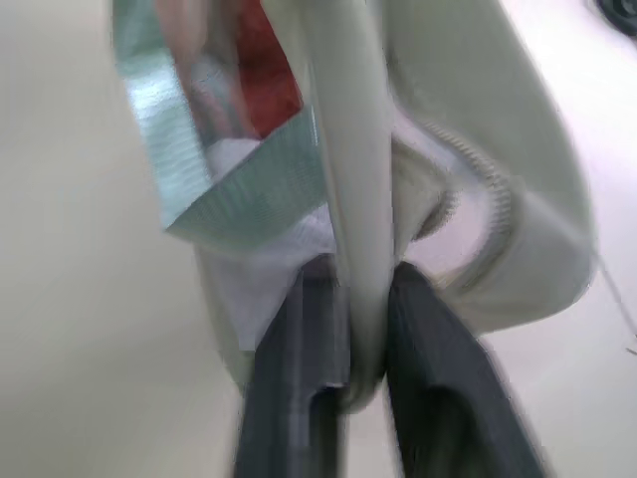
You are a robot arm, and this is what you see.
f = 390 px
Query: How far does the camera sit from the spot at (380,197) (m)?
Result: 0.074 m
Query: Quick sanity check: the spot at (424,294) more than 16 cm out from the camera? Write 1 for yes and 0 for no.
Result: 0
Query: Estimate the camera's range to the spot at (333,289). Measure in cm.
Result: 7.2 cm
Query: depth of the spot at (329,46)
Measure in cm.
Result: 7.4 cm
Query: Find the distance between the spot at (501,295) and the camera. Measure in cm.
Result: 10.3 cm
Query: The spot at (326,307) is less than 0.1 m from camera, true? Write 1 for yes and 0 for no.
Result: 1
